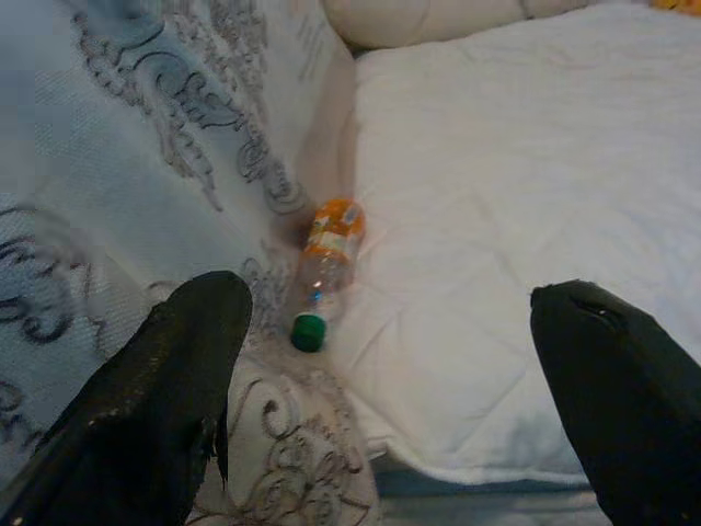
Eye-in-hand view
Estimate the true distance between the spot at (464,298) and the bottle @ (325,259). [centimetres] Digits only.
13.6
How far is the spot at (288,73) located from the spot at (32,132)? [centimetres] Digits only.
44.9
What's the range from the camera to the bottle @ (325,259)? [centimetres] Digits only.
43.8
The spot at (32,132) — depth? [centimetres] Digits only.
16.9
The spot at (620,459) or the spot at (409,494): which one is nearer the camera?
spot at (620,459)
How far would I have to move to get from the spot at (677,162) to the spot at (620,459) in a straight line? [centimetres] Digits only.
57.9
